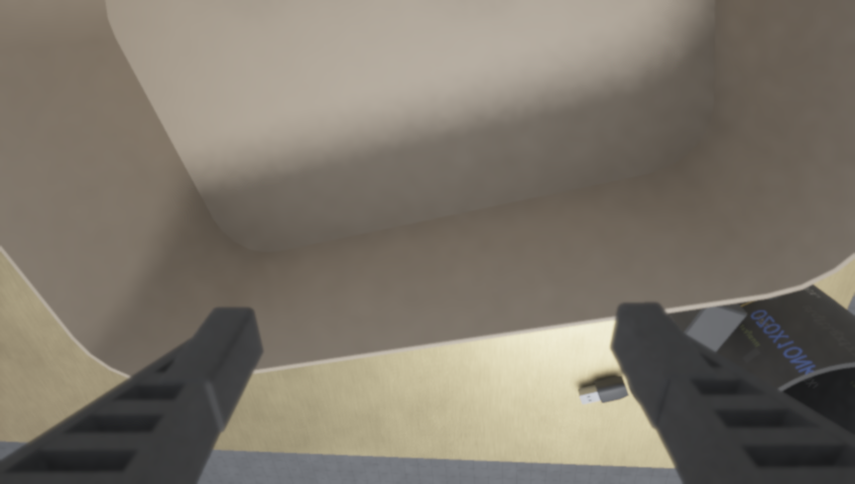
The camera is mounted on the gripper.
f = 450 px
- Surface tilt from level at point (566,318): 90°
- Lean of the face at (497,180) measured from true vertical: 90°
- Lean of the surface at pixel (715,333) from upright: 90°
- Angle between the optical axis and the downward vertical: 29°
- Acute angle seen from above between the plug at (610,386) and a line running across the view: 24°
